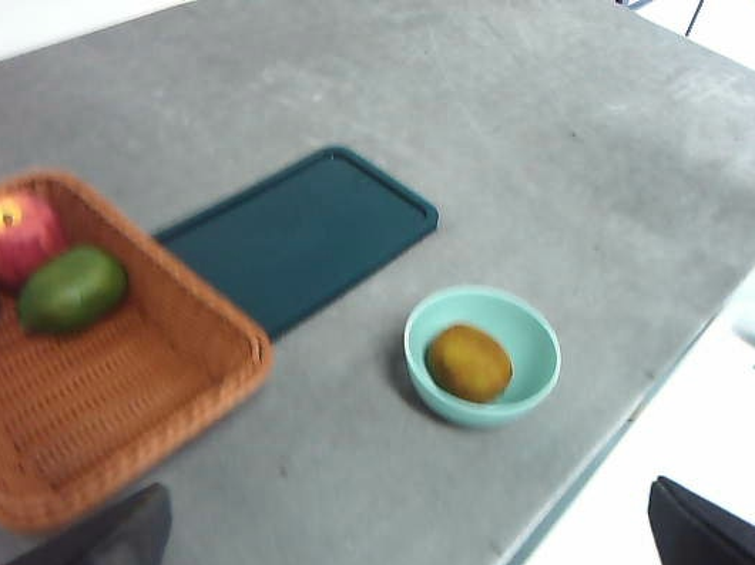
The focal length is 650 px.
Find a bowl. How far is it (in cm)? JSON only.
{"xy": [495, 312], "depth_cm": 53.5}
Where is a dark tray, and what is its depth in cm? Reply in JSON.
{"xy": [285, 245], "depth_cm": 60.2}
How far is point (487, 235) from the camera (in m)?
0.649
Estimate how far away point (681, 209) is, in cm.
71.0
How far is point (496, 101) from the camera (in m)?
0.807
